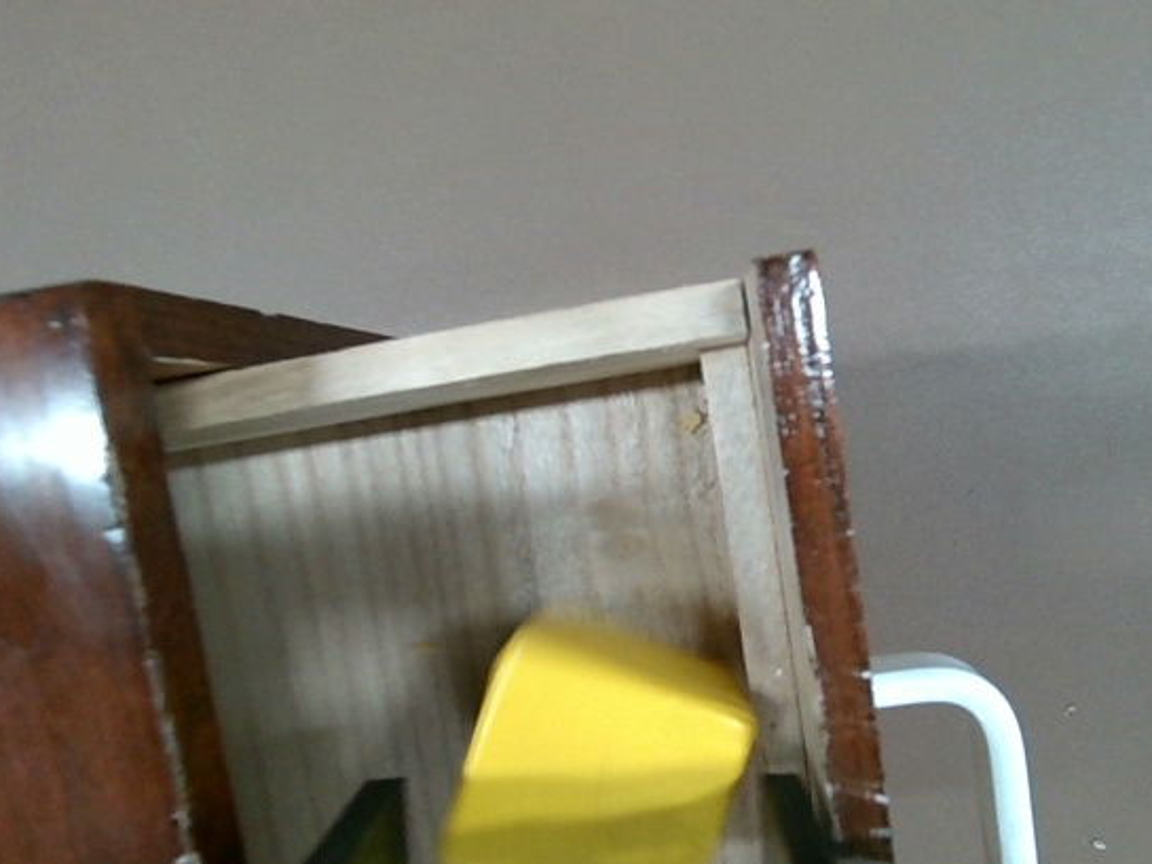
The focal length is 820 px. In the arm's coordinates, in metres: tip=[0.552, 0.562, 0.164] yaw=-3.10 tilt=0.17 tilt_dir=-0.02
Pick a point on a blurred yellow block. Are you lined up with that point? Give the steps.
Blurred yellow block: at (595, 776)
Where the gripper would land: (583, 807)
Gap right in the image ≈ 0.008 m
Gap up in the image ≈ 0.017 m
Image right, in the arm's axes = (cos(yaw), sin(yaw)) = (cos(-3.10), sin(-3.10)) = (-0.999, -0.042)
Image up, in the arm's axes = (-sin(yaw), cos(yaw)) = (0.042, -0.999)
Move = gap right × image right + gap up × image up = 0.008 × (-0.999, -0.042) + 0.017 × (0.042, -0.999) = (-0.007, -0.017) m
Target = tip + move = (0.552, 0.562) + (-0.007, -0.017) = (0.545, 0.545) m
Length of the move = √((-0.007)² + (-0.017)²) = 0.018 m
Lined up (within 0.02 m)? 0.018 < 0.02, so yes
